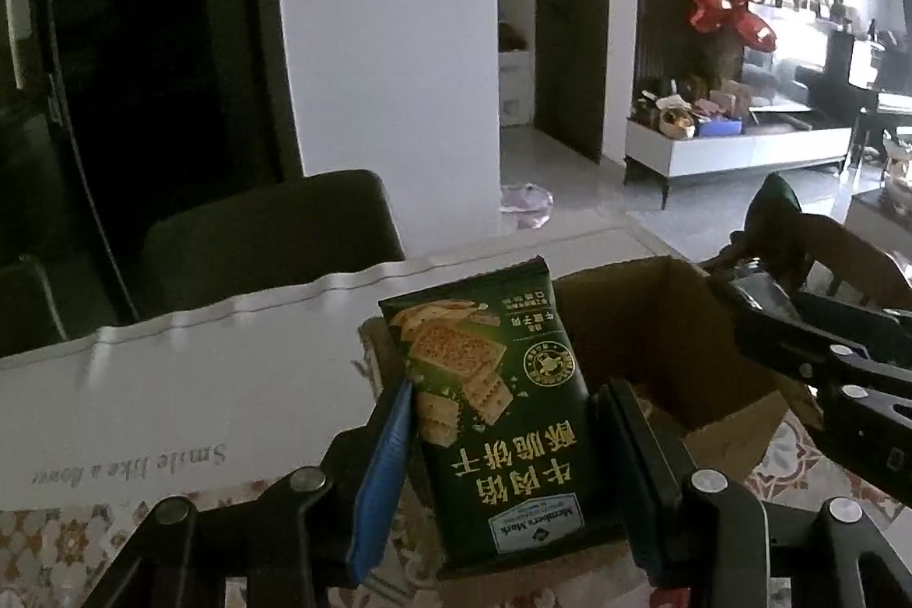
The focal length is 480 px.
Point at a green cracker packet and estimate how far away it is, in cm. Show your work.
Pixel: (494, 418)
Endpoints: (418, 438), (587, 396)
Span in the image = √((587 − 418)² + (438 − 396)²) = 174 px
True span ≈ 4.2 cm
Distance from the camera = focal length × true span / span in the image = 480 × 4.2 / 174 = 11.6 cm
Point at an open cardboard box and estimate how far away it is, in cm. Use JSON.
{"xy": [677, 348], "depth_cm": 36.0}
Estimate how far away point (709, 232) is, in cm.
221.0
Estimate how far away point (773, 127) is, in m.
2.581
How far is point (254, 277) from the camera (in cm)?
58.1
